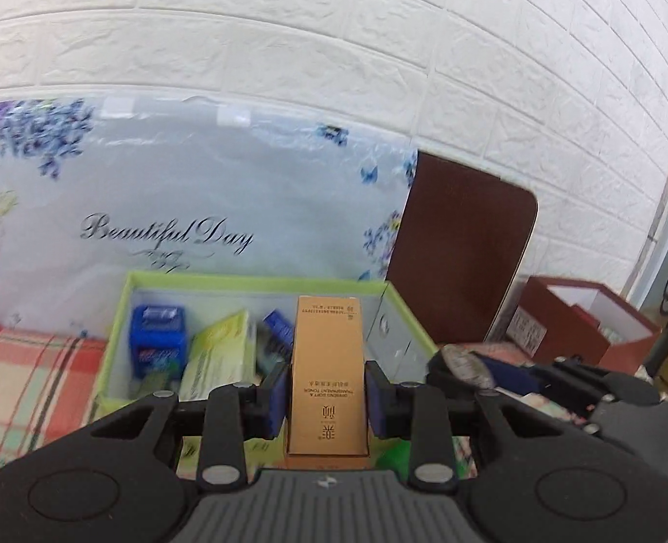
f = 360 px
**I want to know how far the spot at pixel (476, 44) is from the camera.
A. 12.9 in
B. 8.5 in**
A

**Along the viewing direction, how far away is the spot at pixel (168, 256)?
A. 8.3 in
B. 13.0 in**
B

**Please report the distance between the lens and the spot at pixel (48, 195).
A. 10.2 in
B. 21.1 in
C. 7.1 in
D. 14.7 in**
A

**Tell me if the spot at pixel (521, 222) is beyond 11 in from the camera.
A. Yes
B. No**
A

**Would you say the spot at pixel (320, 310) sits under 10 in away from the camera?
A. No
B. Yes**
B

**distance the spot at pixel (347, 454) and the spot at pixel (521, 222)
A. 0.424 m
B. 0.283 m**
A

